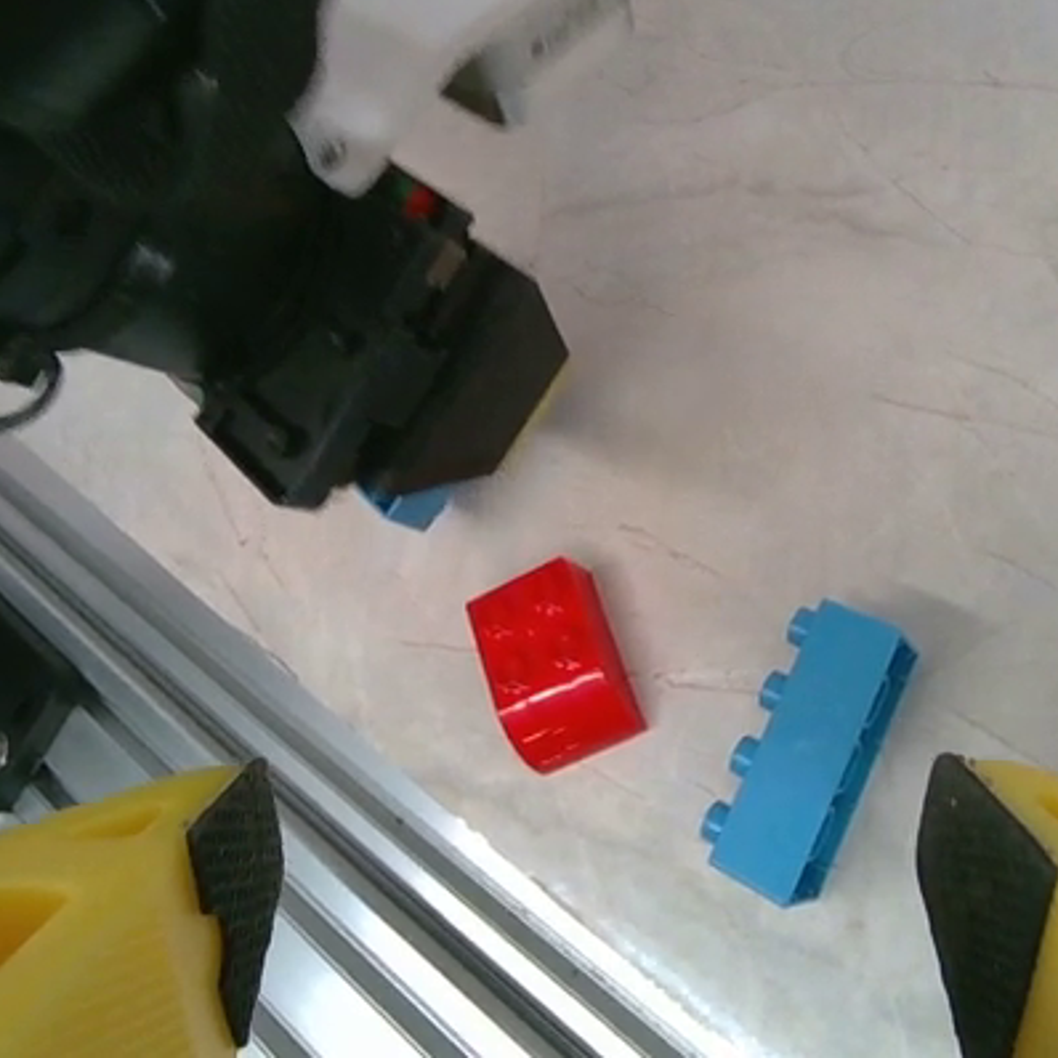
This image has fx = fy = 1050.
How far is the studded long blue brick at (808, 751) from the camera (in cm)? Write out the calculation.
Physical size: about 6.3 cm
Edges: (747, 889), (868, 617)
Apparent size = sqrt((868 - 747)^2 + (889 - 617)^2) = 298 px
Depth = focal length * physical size / apparent size = 1050 * 6.3 / 298 = 22.2 cm
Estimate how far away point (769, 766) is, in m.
0.227
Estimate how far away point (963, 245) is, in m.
0.282
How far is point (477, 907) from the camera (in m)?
0.276
